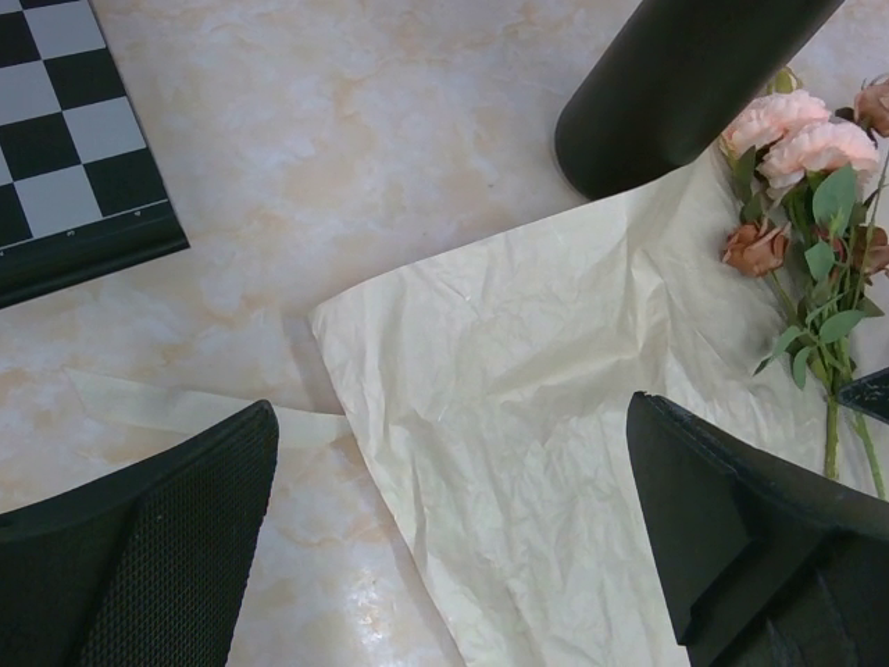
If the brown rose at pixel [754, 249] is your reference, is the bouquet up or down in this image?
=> up
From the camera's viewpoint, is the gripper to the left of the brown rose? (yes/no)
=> yes
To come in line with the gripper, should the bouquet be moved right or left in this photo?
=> left
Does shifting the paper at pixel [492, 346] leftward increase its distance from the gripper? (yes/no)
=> no
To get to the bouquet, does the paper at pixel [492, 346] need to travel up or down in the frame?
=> up
